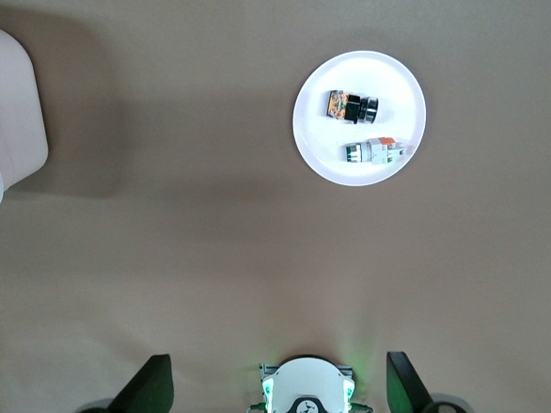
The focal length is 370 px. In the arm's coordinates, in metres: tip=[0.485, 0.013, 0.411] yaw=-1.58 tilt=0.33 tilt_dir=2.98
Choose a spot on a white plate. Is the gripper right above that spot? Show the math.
White plate: at (364, 72)
Going straight down, the gripper lands at: (307, 148)
Gap right in the picture ≈ 0.076 m
Gap up in the picture ≈ 0.102 m
Picture right, in the arm's axes = (cos(yaw), sin(yaw)) = (cos(-1.58), sin(-1.58)) = (-0.009, -1.000)
Picture up, in the arm's axes = (-sin(yaw), cos(yaw)) = (1.000, -0.009)
Move = gap right * picture right + gap up * picture up = 0.076 * (-0.009, -1.000) + 0.102 * (1.000, -0.009) = (0.101, -0.077) m
New position = tip + move = (0.485, 0.013) + (0.101, -0.077) = (0.586, -0.064) m
Length of the move = sqrt(0.101^2 + (-0.077)^2) = 0.127 m
Lined up (within 0.02 m)? 0.127 >= 0.02, so no
